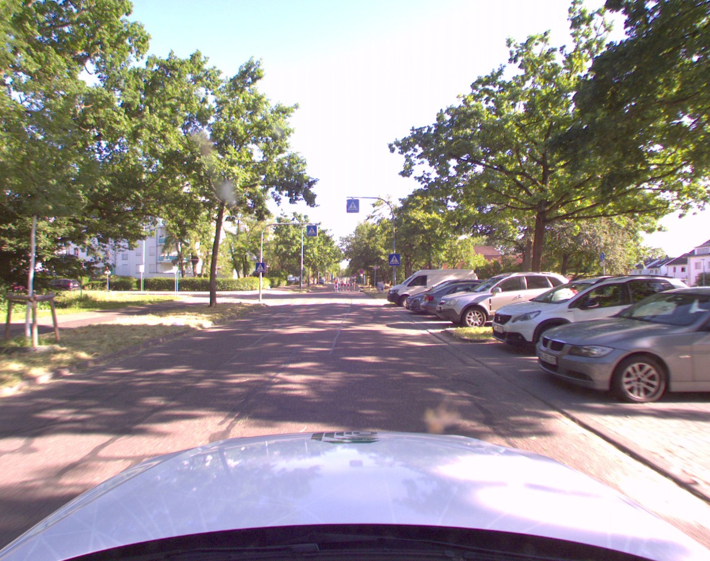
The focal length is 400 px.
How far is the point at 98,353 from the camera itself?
797 cm

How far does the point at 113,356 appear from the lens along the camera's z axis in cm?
827

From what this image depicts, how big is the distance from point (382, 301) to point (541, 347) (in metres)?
22.9

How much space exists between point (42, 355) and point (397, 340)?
7.29m

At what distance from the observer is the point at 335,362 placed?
286 inches

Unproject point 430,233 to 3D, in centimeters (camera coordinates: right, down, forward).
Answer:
(641, -399, 3536)

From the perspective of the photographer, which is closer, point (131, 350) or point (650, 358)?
point (650, 358)

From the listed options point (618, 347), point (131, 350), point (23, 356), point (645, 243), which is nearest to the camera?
point (618, 347)

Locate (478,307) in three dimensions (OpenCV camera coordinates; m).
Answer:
(3.79, 0.83, 12.76)

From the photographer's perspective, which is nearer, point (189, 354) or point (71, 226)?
point (189, 354)

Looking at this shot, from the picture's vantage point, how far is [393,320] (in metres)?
15.0

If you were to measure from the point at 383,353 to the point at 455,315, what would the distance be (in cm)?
528

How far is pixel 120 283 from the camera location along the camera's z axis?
4839cm

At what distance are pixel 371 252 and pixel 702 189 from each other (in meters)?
44.8

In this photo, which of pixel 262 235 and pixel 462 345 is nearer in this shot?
pixel 462 345

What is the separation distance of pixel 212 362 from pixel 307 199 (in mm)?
14681

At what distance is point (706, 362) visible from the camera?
5.16 meters

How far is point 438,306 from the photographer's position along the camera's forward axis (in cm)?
1343

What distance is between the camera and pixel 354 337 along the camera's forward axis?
1052 centimetres

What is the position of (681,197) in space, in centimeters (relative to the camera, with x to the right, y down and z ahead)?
(1323, -333, 1702)

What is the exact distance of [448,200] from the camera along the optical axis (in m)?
21.6

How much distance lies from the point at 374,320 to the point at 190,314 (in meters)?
7.57

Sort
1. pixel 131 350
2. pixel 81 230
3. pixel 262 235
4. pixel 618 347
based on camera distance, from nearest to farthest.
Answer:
pixel 618 347, pixel 131 350, pixel 81 230, pixel 262 235
